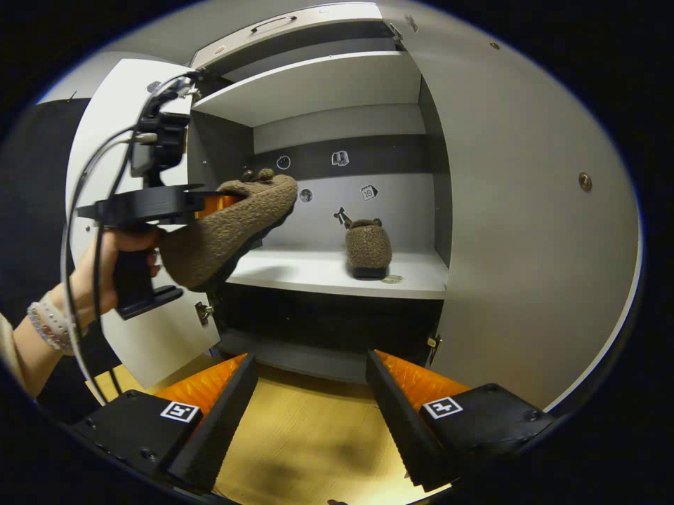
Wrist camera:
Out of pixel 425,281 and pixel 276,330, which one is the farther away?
pixel 276,330
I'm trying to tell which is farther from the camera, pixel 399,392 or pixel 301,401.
pixel 301,401
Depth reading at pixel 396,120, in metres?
0.466 m
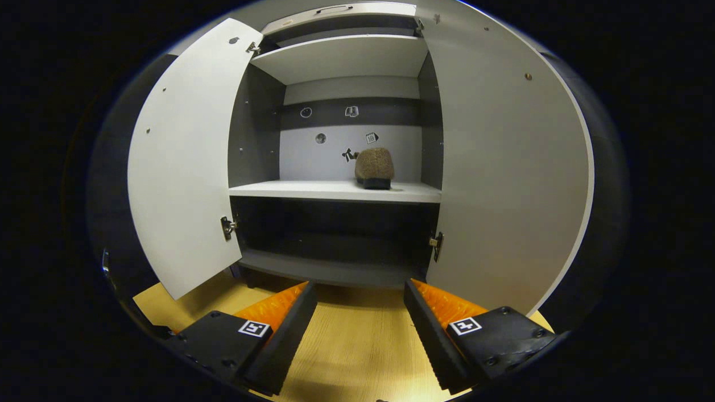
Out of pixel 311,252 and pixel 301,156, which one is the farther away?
pixel 301,156
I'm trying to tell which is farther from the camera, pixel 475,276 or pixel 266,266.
pixel 266,266
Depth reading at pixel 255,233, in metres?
0.463 m
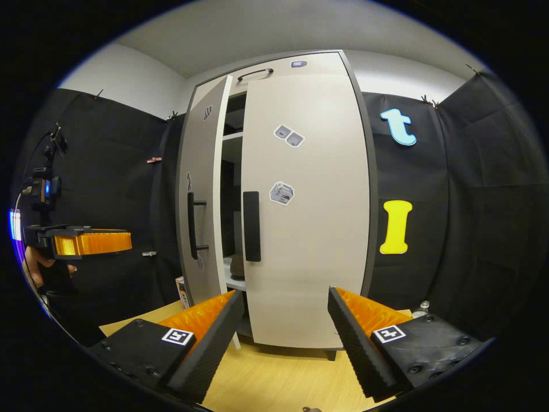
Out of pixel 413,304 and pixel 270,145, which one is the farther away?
pixel 413,304
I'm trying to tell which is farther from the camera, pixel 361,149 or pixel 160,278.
pixel 160,278
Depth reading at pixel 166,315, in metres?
0.503 m
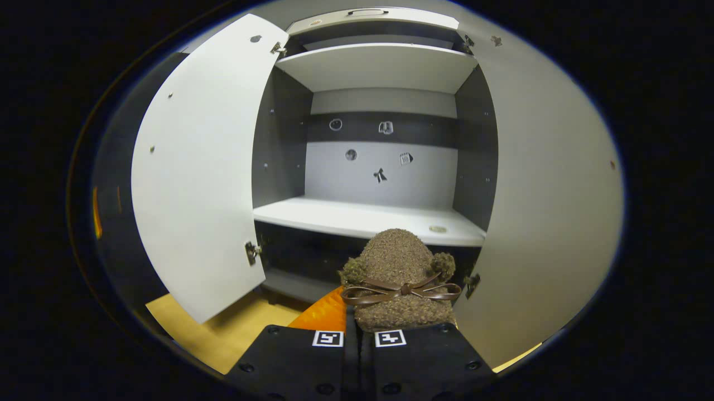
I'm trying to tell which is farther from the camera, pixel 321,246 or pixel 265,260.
pixel 321,246
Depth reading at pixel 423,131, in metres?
0.477 m
